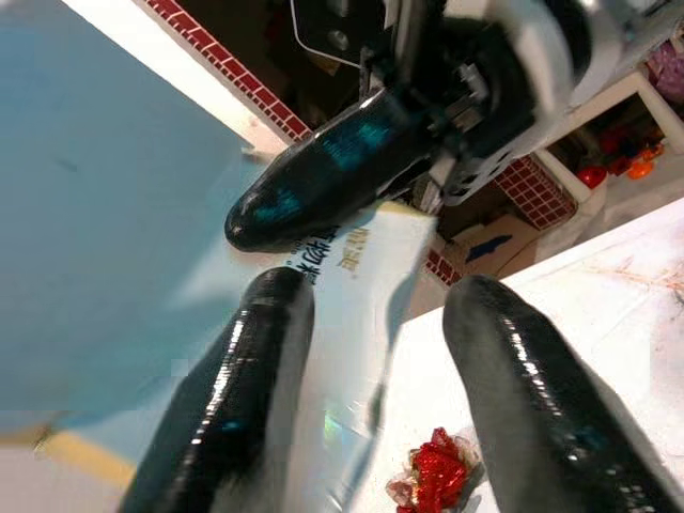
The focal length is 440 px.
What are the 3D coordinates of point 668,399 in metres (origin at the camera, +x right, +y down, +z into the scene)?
(0.198, 0.086, 0.258)

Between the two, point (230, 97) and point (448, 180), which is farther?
point (230, 97)

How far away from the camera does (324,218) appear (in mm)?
140

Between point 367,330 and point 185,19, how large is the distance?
3.603ft

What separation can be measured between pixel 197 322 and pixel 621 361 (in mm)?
300

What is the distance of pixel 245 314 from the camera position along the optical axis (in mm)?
77

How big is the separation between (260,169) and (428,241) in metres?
0.068

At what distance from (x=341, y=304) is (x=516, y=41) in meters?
0.101

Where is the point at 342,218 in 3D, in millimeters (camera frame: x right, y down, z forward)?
(1, -12, 144)

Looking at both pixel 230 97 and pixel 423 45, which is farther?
pixel 230 97

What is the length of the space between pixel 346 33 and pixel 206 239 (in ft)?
0.339

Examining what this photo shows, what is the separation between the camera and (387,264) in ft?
0.456

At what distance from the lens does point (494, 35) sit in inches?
5.47

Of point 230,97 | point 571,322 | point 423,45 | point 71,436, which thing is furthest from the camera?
point 230,97

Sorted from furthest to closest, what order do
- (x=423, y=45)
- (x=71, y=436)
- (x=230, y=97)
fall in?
(x=230, y=97) > (x=423, y=45) > (x=71, y=436)

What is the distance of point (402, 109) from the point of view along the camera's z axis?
0.459ft

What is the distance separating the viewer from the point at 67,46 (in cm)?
13.4

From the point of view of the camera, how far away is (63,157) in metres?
0.132

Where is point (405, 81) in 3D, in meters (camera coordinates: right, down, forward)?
(0.021, -0.056, 0.139)

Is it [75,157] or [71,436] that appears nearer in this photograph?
[71,436]

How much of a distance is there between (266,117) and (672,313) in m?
0.923

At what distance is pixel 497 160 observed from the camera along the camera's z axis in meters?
0.147

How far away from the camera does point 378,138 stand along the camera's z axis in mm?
139
